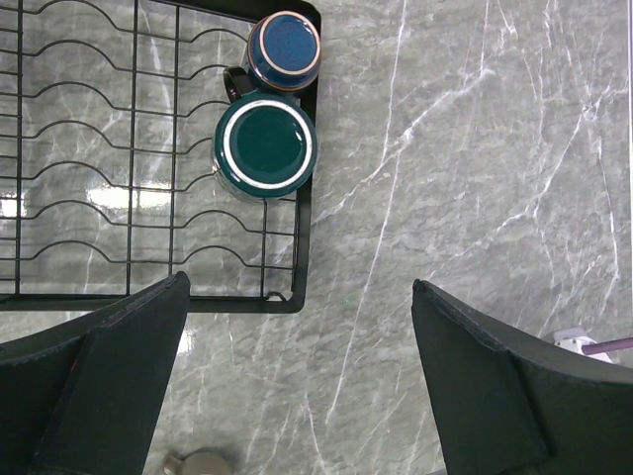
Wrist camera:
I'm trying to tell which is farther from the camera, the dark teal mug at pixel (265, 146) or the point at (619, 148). The point at (619, 148) lies farther out.
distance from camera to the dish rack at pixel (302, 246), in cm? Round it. 38 cm from the camera.
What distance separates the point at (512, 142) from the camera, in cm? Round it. It's 50 cm away.
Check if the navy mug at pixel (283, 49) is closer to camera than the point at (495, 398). nope
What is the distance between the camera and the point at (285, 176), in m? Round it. Looks like 0.31 m.
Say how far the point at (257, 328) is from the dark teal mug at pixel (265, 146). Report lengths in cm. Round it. Estimated: 21 cm.
